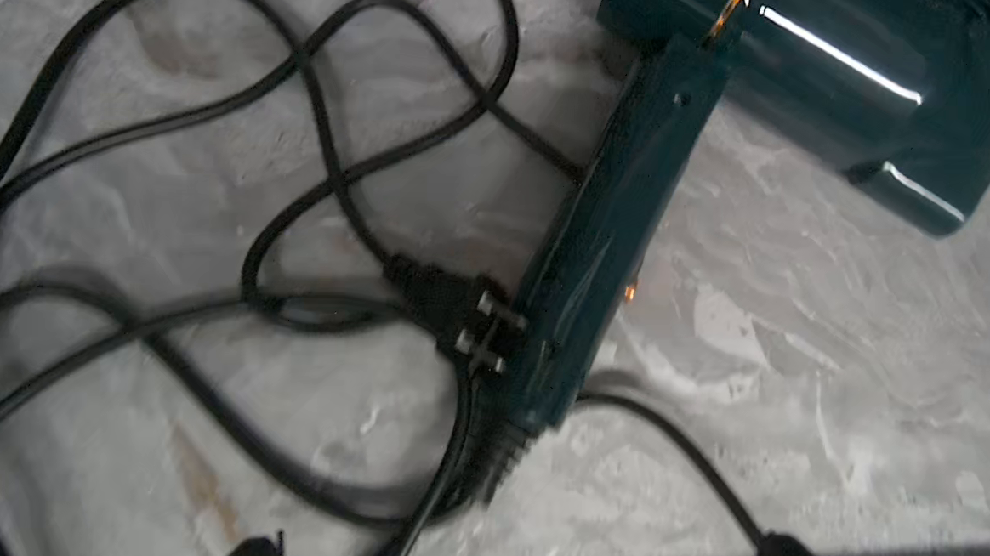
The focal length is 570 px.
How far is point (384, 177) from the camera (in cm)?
21.3
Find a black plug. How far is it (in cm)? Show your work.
Location: (459, 306)
Opposite edges: (428, 263), (505, 364)
Size in the image = sqrt((505 - 428)^2 + (364 - 263)^2) = 127 px
Physical size: about 3.9 cm
Depth = focal length * physical size / size in the image = 570 * 3.9 / 127 = 17.5 cm
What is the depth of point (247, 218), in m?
0.203
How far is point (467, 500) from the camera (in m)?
0.178
